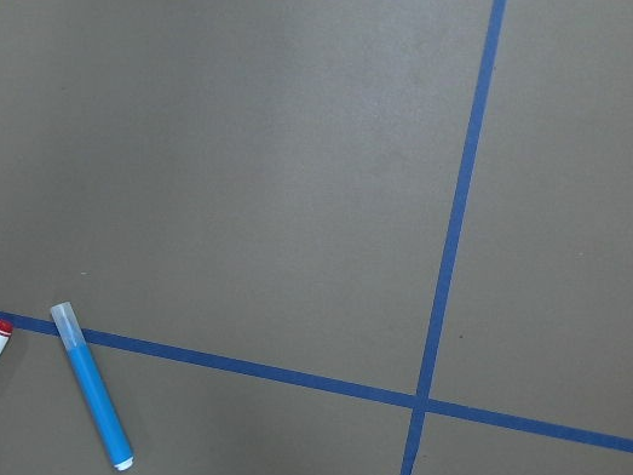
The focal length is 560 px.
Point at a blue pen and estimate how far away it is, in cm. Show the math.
Location: (115, 441)
Endpoints: (58, 304), (126, 467)
Span in the image = √((126 − 58)² + (467 − 304)²) = 177 px
Actual span ≈ 13.3 cm
Distance from the camera = focal length × actual span / span in the image = 560 × 13.3 / 177 = 42.1 cm
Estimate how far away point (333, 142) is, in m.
0.44
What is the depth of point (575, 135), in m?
0.44
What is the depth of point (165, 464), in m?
0.43
